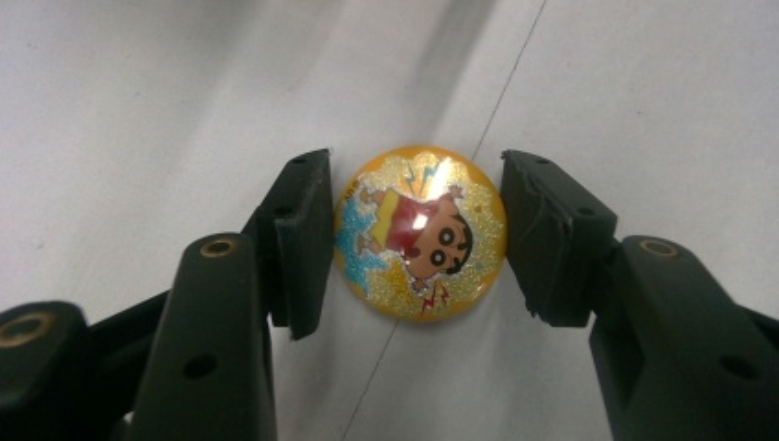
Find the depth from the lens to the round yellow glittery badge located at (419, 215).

Somewhere near 9 centimetres.

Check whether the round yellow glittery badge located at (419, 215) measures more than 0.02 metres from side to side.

yep

